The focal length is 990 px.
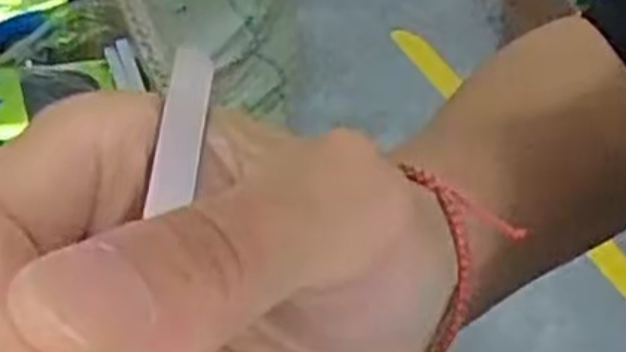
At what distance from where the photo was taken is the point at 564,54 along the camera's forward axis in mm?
338

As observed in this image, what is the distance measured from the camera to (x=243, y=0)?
126.0cm

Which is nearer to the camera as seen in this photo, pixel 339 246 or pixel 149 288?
pixel 149 288

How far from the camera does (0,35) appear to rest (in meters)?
0.39

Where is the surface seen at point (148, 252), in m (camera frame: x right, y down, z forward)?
(-0.022, 0.010, 0.136)

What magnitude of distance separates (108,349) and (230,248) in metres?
0.02

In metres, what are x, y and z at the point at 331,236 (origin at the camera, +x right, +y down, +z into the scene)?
(0.003, 0.009, 0.151)

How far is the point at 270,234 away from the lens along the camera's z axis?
0.475ft

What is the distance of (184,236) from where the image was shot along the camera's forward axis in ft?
0.46

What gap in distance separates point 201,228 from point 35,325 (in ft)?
0.10

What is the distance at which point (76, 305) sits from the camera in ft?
0.41

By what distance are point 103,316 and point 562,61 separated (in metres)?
0.24

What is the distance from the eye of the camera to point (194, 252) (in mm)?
138

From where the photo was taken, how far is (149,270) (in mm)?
134

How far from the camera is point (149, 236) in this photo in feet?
0.45

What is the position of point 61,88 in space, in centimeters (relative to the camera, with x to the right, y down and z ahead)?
(-9.2, -3.2, 36.2)

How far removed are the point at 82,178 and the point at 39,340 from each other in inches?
1.61

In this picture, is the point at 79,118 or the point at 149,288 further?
the point at 79,118

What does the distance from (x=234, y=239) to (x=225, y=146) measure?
1.49 inches
